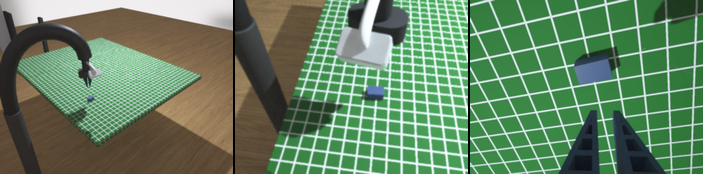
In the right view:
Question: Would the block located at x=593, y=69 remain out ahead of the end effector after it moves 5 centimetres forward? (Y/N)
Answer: Y

